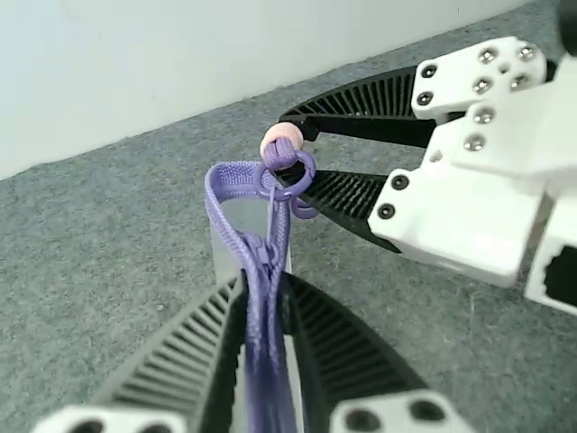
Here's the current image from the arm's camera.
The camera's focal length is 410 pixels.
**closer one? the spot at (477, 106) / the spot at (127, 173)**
the spot at (477, 106)

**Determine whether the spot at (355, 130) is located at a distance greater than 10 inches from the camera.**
no

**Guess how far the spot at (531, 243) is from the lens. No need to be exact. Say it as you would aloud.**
four inches

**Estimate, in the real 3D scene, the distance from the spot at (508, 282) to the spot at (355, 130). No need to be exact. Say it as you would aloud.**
four inches

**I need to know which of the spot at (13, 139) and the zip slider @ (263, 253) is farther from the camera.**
the spot at (13, 139)

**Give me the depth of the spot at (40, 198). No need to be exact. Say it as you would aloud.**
eighteen inches

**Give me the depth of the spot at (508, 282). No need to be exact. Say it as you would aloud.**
five inches

